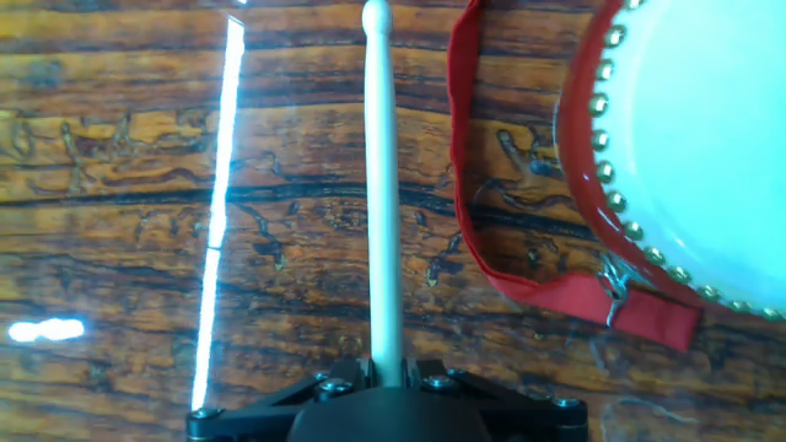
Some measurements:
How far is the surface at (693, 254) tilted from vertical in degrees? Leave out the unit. 70
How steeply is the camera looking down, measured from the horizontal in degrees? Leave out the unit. 75
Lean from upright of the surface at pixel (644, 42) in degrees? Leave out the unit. 70
